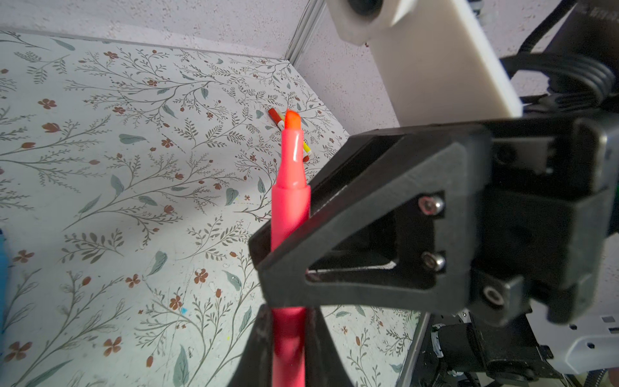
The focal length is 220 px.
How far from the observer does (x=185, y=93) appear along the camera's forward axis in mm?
416

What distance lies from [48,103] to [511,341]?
0.685 meters

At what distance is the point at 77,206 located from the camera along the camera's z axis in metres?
0.243

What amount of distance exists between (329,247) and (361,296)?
0.92 inches

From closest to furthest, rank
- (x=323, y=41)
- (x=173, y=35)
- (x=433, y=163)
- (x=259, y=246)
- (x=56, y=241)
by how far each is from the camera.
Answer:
(x=433, y=163) → (x=259, y=246) → (x=56, y=241) → (x=173, y=35) → (x=323, y=41)

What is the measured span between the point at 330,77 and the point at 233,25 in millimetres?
314

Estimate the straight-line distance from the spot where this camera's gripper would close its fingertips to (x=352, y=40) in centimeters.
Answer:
11.8

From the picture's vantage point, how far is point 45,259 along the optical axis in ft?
0.687

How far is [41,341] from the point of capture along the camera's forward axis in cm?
18.3

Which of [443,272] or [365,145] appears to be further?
[365,145]

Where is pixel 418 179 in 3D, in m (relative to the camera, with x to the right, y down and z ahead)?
(0.040, -0.004, 0.068)

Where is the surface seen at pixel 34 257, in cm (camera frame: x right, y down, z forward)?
(-24.5, 6.0, 20.6)

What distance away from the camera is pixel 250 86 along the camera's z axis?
0.531 meters

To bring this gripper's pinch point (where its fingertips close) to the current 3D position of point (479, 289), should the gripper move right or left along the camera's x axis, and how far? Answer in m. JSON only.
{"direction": "right", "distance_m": 0.068}

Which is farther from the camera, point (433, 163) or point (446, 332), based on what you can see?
point (446, 332)

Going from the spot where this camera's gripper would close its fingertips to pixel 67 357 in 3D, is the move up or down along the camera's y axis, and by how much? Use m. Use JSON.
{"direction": "down", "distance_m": 0.083}

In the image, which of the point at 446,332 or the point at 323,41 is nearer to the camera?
the point at 446,332

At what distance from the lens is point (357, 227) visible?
0.239ft

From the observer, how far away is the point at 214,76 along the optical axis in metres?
0.486

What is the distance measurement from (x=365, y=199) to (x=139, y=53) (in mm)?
522

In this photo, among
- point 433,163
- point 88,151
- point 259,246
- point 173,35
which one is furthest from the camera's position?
point 173,35

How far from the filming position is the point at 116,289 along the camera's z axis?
0.732 feet

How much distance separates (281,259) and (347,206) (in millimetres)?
27

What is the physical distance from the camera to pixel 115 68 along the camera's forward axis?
1.198 feet

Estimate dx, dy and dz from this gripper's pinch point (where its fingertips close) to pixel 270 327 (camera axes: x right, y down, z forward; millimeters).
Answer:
(-6, -6, -18)

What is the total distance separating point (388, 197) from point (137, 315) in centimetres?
26.8

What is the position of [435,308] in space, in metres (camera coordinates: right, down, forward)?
(0.054, 0.041, 0.081)
